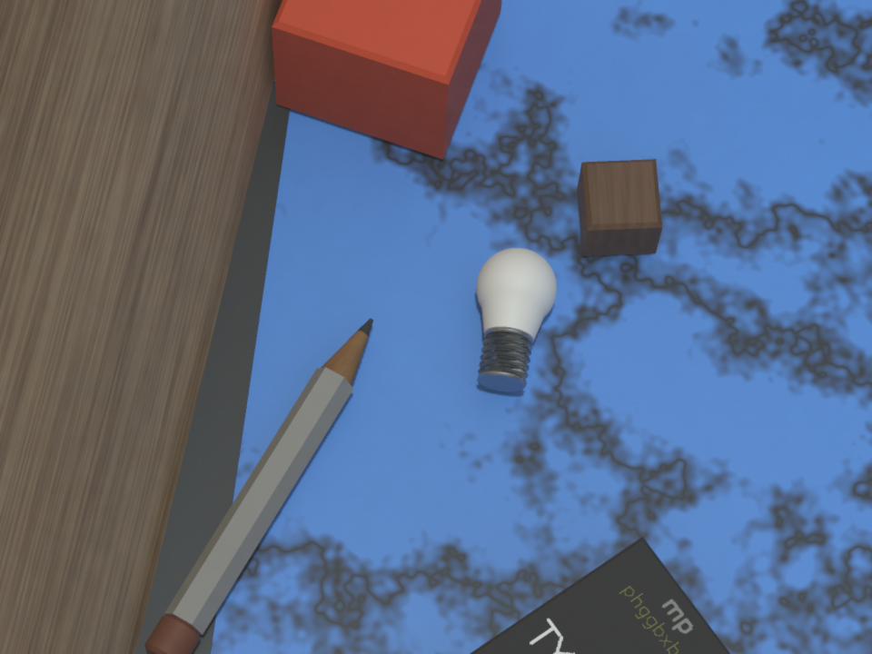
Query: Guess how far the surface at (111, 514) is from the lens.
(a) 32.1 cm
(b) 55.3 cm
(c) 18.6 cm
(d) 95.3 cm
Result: b
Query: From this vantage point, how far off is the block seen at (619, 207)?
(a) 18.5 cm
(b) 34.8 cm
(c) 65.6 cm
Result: c
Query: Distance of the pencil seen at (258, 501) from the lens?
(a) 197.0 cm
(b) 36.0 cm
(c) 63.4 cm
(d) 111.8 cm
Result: c
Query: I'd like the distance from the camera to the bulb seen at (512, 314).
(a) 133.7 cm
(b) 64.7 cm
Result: b
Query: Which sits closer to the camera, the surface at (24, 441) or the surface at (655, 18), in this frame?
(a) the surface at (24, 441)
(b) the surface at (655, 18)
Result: a
